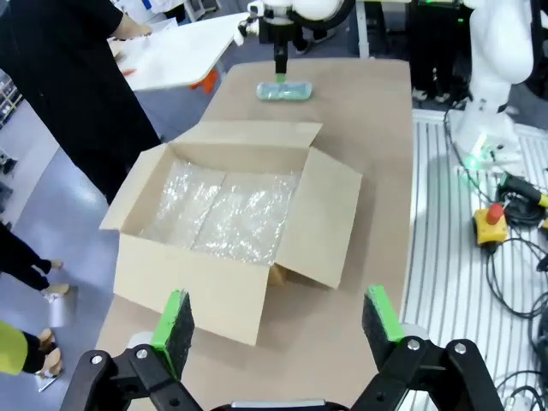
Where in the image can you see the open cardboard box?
(188,287)

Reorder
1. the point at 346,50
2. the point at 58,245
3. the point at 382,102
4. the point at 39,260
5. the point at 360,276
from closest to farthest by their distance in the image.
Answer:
the point at 360,276, the point at 382,102, the point at 39,260, the point at 58,245, the point at 346,50

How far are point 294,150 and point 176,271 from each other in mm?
325

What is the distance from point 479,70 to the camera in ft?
1.908

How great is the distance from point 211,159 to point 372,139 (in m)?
0.381

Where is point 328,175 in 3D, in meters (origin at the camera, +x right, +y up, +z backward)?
(0.102, 0.064, -0.570)

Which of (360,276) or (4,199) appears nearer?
(360,276)

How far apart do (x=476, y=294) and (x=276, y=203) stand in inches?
19.69

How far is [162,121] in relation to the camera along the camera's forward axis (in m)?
2.475

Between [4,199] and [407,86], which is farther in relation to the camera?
[4,199]

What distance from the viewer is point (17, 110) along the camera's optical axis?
268.6cm

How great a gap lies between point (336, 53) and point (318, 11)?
6.837ft

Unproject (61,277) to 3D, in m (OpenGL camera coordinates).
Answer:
(-1.582, -0.503, -1.898)

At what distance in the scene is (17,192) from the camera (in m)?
2.687

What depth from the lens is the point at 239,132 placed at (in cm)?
69.7

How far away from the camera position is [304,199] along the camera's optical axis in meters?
0.532

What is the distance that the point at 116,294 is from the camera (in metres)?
0.639

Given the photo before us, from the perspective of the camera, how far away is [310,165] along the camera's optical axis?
1.849 feet
